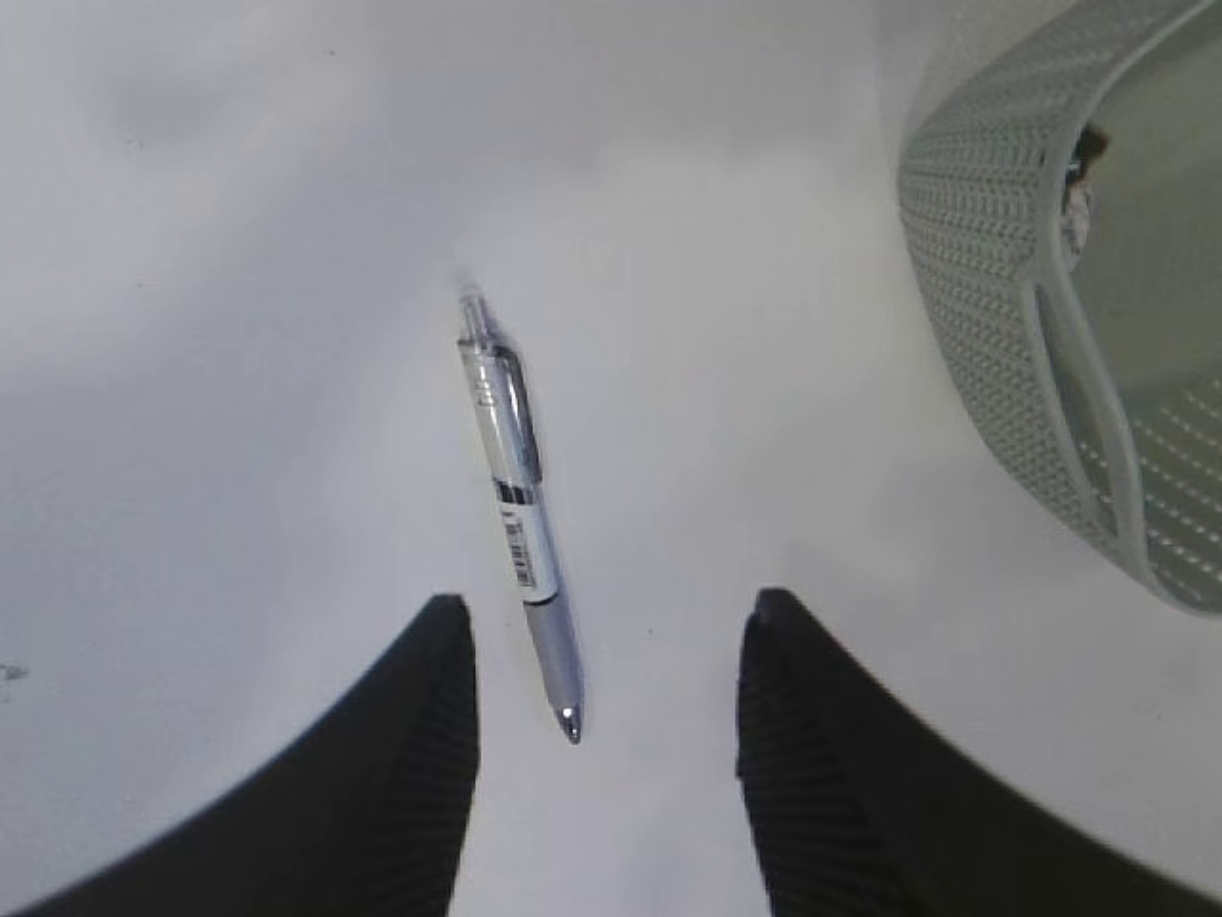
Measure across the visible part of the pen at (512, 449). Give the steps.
Real size ≈ 14.5 cm
Endpoints: (473, 289), (581, 723)
Apparent size = √((581 - 473)² + (723 - 289)²) = 447 px
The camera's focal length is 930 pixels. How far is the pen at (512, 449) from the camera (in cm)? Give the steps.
Depth = focal length × real size / apparent size = 930 × 14.5 / 447 = 30.2 cm
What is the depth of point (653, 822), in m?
0.331
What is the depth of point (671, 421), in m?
0.291
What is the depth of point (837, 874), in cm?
8.0
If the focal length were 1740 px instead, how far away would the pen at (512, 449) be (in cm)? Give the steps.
Depth = focal length × real size / apparent size = 1740 × 14.5 / 447 = 56.4 cm
